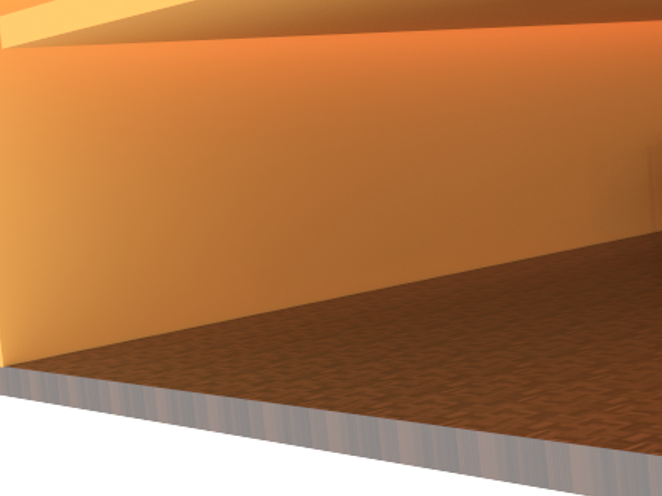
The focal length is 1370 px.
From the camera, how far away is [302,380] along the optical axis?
619 cm

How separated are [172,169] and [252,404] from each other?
2818 millimetres

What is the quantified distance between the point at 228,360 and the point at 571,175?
456 centimetres

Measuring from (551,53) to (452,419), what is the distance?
6.04m

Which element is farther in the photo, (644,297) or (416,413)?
(644,297)

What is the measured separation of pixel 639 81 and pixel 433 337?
5.03 meters

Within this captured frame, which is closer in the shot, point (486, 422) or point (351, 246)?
point (486, 422)

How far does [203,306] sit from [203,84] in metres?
1.38

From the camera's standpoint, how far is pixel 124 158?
8141 millimetres

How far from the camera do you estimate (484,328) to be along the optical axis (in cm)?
715

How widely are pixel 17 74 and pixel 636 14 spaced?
4490mm

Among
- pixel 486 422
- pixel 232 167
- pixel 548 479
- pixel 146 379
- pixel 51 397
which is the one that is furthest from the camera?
pixel 232 167

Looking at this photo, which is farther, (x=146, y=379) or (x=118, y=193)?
(x=118, y=193)

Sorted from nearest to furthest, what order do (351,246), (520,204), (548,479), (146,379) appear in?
(548,479) < (146,379) < (351,246) < (520,204)

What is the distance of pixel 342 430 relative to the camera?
5.41m

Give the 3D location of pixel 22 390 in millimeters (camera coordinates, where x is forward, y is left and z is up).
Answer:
(7508, 1672, -769)

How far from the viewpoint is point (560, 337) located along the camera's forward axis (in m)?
6.61

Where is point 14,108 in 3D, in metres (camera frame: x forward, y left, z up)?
(7.69, 1.77, 0.78)

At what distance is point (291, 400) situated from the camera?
5.75 m

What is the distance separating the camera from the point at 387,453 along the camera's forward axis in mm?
5219

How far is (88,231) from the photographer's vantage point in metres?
7.99

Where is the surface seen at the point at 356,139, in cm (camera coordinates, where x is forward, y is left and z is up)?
(929, -17, 74)

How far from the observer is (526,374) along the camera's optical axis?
18.9ft
